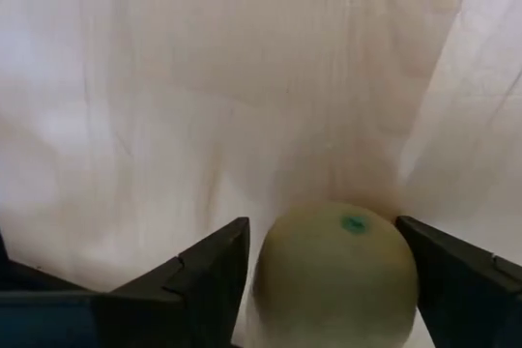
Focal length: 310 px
**What distance lies between the olive-brown oval fruit at x=333, y=275 and the tips of the gripper, in mm?**
31 mm

